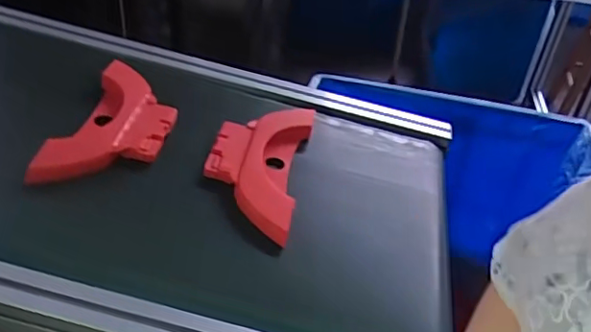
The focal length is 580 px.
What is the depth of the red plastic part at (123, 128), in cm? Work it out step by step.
Edge pixels: (127, 64), (26, 184)
Physical span ≈ 19.3 cm
Span in the image = sqrt((127 - 26)^2 + (184 - 64)^2) = 157 px
Distance from the camera = focal length * physical span / span in the image = 580 * 19.3 / 157 = 71.3 cm
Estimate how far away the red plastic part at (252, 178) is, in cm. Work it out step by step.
Edge pixels: (309, 109), (278, 245)
Physical span ≈ 17.2 cm
Span in the image = sqrt((309 - 278)^2 + (245 - 109)^2) = 139 px
Distance from the camera = focal length * physical span / span in the image = 580 * 17.2 / 139 = 71.8 cm
